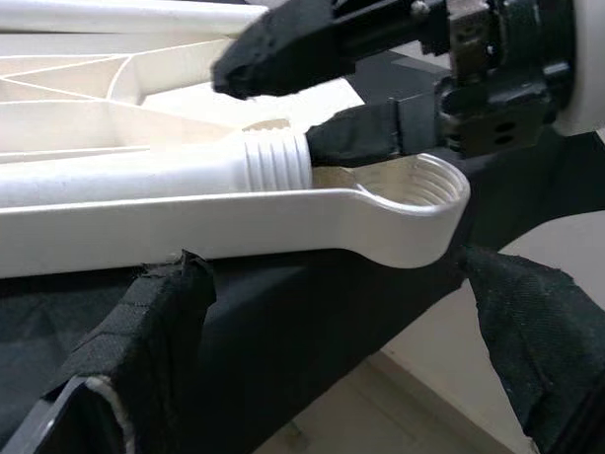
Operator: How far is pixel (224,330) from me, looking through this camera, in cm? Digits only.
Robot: 17.5
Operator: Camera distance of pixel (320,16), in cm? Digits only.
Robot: 12.9
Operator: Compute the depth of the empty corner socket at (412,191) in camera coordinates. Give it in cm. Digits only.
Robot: 21.1
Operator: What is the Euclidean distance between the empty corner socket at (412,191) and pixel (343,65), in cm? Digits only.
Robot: 9.3
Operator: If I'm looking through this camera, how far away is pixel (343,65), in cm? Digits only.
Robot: 13.7
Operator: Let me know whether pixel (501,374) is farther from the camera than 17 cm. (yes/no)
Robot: No.
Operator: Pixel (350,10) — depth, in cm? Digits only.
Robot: 12.8
